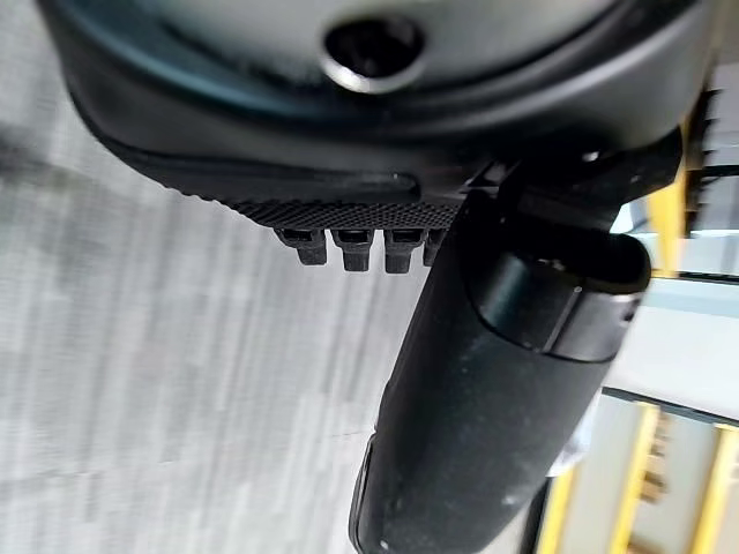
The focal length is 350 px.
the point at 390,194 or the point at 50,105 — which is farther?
the point at 50,105

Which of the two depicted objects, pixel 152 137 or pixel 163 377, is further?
pixel 163 377

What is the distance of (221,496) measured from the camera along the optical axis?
737 millimetres

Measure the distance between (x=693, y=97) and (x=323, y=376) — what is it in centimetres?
90.3

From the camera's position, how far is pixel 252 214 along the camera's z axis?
0.104m

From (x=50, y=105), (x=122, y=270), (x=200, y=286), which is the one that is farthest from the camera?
(x=200, y=286)

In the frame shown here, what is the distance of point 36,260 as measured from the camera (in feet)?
1.531

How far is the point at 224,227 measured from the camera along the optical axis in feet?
2.109

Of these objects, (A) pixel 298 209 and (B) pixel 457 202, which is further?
(A) pixel 298 209

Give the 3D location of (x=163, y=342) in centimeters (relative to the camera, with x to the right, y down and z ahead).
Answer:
(-38.0, 8.7, 60.2)

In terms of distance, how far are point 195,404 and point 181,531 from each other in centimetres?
26.0

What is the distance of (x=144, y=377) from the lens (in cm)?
59.1

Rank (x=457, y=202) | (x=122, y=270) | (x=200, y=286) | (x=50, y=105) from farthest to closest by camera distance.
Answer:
(x=200, y=286) > (x=122, y=270) > (x=50, y=105) > (x=457, y=202)

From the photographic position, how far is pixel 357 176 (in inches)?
2.38

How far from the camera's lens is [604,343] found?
0.055 metres

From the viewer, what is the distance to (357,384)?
3.273 feet

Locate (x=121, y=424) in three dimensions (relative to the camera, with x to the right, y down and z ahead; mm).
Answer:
(-432, 217, 576)

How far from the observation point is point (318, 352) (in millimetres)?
866

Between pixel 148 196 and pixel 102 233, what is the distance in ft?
0.277

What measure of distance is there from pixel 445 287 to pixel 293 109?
36 millimetres

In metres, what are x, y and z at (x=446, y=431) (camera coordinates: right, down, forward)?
(0.011, 0.025, 0.063)

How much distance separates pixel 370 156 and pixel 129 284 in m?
0.635
